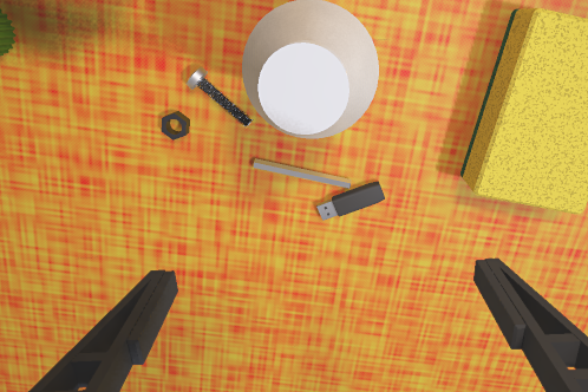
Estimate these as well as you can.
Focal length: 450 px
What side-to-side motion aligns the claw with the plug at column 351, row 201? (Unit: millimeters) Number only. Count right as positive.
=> 20
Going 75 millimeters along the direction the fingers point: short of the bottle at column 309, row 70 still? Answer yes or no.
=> No.
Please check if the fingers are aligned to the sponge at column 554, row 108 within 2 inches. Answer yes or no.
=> No.
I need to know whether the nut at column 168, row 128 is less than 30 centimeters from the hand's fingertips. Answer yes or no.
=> Yes.
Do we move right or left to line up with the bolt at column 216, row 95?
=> left
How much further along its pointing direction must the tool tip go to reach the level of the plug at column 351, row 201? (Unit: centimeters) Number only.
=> 19.3
